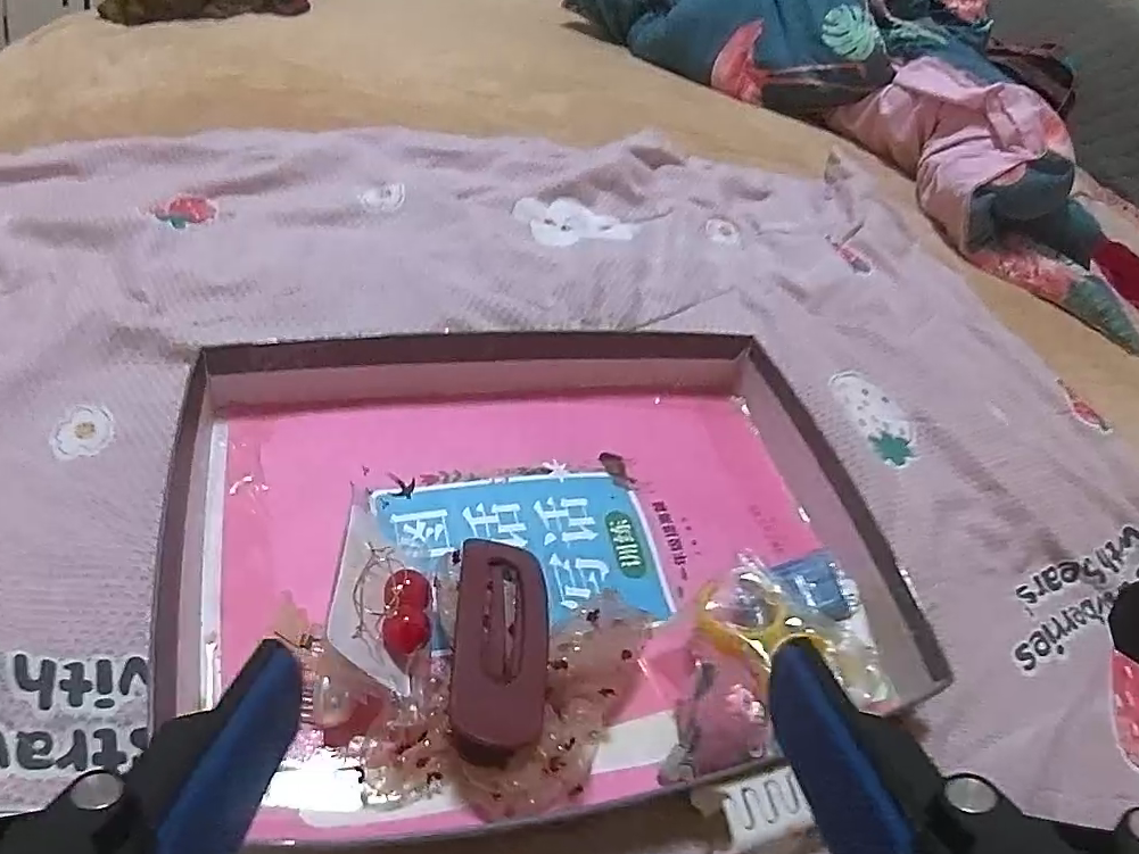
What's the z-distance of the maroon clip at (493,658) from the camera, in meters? 0.234
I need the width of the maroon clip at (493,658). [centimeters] 3.3
